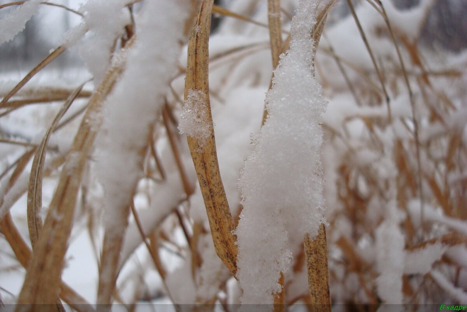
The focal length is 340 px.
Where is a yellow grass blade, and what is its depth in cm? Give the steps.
Pixel: (39, 174)
Endpoints: (32, 247), (81, 84)
Apparent size = √((81 - 32)² + (247 - 84)²) = 170 px
Real size ≈ 7.4 cm
Depth = focal length × real size / apparent size = 340 × 7.4 / 170 = 14.8 cm
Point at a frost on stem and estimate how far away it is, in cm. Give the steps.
Pixel: (195, 117)
Endpoints: (193, 89), (200, 148)
Apparent size = √((200 - 193)² + (148 - 89)²) = 59 px
Real size ≈ 2.4 cm
Depth = focal length × real size / apparent size = 340 × 2.4 / 59 = 13.8 cm
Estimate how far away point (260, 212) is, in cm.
13.6
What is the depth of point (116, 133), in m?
0.153
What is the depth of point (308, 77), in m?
0.133
